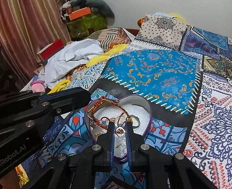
**Question:** Is the distance from the camera to the patchwork bedspread at pixel (157,72) smaller than the distance from the camera to the red box at pixel (52,48)?
(1) Yes (2) No
**Answer:** (1) Yes

**Question:** Distance of the heart-shaped purple box at pixel (148,109) from the lens?
(1) 625 millimetres (2) 157 millimetres (3) 1248 millimetres (4) 313 millimetres
**Answer:** (2) 157 millimetres

**Question:** How far would I have to move to get from the red box at pixel (52,48) to the patchwork bedspread at pixel (157,72) in a straight line?
(1) 2078 millimetres (2) 1069 millimetres
**Answer:** (2) 1069 millimetres

